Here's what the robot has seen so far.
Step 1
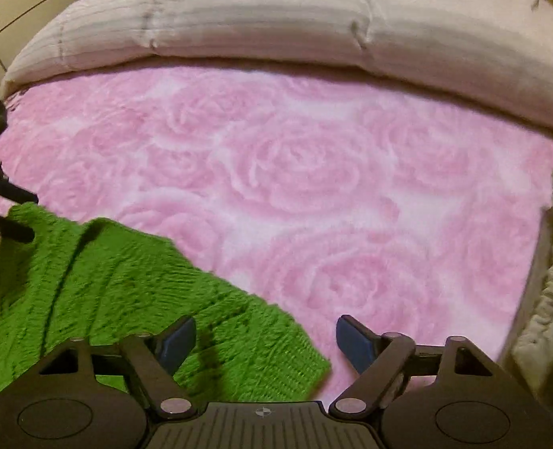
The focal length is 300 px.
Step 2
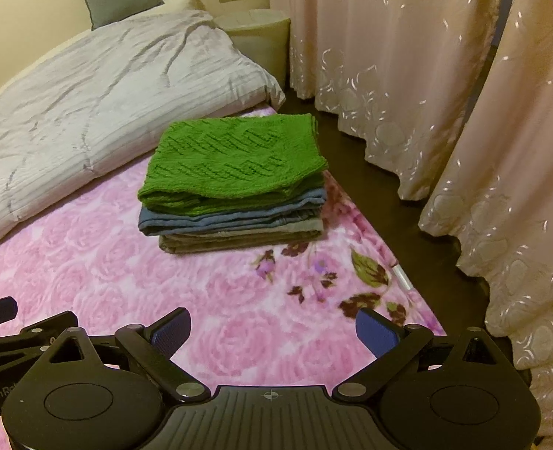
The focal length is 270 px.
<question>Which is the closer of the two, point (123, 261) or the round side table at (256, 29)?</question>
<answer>Point (123, 261)</answer>
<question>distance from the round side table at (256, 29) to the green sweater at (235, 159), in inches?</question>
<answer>Roughly 47.3 inches</answer>
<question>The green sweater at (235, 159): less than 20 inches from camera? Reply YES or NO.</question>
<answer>YES</answer>
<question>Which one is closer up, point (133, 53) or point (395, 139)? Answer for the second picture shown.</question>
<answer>Point (133, 53)</answer>
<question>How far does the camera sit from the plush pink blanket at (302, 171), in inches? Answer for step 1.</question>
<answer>Roughly 9.6 inches</answer>
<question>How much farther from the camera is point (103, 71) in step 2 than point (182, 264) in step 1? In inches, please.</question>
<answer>23.6 inches</answer>
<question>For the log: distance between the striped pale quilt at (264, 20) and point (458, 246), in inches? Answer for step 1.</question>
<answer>Roughly 12.4 inches</answer>
